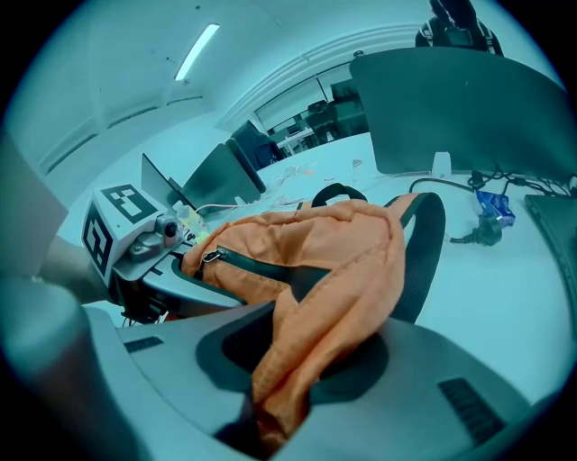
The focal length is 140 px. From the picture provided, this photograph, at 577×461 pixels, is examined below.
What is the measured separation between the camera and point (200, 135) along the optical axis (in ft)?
7.887

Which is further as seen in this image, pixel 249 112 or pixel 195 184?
pixel 249 112

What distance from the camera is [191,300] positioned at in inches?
3.46

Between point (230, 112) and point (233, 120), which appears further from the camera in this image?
point (233, 120)

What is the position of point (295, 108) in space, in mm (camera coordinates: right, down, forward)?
(118, -2889, 2517)

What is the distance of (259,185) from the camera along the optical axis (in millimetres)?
491

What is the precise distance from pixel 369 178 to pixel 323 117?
2.279 meters

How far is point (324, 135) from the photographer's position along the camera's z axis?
201.7 centimetres

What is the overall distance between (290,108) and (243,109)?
3.653ft

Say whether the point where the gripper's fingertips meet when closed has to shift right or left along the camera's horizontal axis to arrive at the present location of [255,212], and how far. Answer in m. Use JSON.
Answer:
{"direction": "left", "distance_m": 0.113}

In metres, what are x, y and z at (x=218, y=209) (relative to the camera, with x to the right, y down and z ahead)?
(-0.412, -0.132, 0.723)

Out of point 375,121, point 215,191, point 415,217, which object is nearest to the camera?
point 415,217

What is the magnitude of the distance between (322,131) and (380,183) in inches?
93.06

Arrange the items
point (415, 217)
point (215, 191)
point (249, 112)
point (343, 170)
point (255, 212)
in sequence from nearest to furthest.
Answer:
point (415, 217) < point (343, 170) < point (255, 212) < point (215, 191) < point (249, 112)

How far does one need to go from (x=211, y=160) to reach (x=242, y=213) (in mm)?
236

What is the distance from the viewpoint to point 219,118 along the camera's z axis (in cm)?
271.5

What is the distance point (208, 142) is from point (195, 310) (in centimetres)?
376.3

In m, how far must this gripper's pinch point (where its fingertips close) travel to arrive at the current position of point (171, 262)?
0.122

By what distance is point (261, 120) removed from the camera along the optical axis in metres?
2.961

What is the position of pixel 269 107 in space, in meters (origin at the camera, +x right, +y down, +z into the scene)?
(-0.522, -3.097, 2.649)

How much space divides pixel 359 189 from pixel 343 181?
0.190 ft

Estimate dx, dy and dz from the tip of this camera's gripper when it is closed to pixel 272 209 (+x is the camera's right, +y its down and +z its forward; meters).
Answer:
(-0.046, -0.123, 0.303)

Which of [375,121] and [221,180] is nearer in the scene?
[375,121]

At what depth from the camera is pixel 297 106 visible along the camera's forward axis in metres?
2.473

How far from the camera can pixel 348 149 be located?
0.514 metres

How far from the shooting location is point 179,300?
0.086m
